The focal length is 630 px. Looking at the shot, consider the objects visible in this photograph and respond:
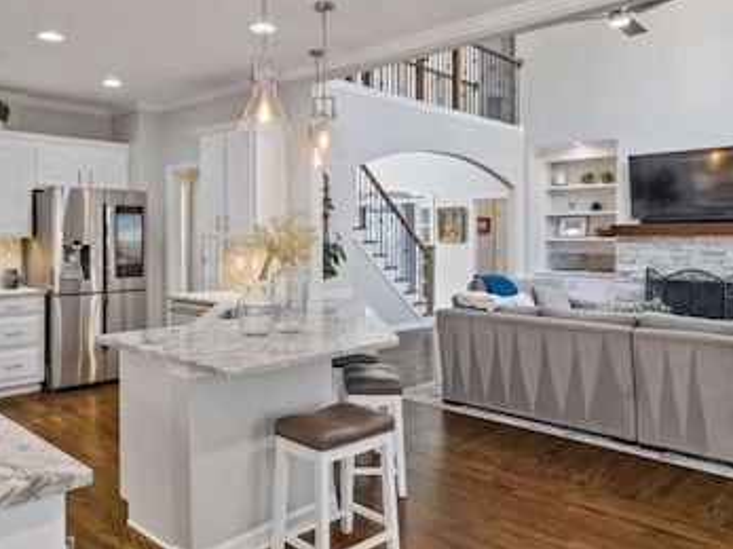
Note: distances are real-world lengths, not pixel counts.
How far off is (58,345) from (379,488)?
342 centimetres

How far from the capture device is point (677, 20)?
8.44m

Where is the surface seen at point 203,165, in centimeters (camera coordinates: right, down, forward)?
(-152, -101, 568)

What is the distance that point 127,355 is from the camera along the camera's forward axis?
2975 millimetres

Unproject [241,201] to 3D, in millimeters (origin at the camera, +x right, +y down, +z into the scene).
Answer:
(-1075, -628, 5283)

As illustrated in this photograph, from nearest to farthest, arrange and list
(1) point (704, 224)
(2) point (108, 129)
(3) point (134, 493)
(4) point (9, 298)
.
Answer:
(3) point (134, 493) → (4) point (9, 298) → (2) point (108, 129) → (1) point (704, 224)

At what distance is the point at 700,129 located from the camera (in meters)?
8.30

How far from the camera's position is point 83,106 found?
6258 mm

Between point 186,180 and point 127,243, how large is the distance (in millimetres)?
1149

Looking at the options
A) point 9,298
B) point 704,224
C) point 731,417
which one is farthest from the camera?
point 704,224

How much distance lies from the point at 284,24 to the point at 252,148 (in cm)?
141

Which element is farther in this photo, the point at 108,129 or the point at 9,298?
the point at 108,129

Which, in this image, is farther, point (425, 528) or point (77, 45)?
point (77, 45)

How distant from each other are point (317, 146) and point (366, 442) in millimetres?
1957

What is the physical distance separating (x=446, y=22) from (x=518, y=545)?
2.99 m

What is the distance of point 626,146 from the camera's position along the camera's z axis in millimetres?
8822

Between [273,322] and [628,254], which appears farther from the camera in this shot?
[628,254]

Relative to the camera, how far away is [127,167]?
6296 mm

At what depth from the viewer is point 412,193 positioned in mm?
11446

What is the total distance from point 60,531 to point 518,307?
413cm

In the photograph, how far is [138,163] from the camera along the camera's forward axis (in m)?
6.30

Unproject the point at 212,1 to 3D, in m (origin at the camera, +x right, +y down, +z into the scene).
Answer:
(-0.90, -1.60, 3.51)

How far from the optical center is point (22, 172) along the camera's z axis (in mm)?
5501
